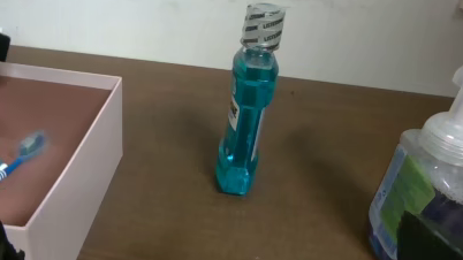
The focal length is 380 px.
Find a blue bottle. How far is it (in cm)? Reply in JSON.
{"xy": [253, 63], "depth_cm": 29.9}
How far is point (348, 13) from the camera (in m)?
0.566
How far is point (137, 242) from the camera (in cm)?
30.3
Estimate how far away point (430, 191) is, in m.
0.253
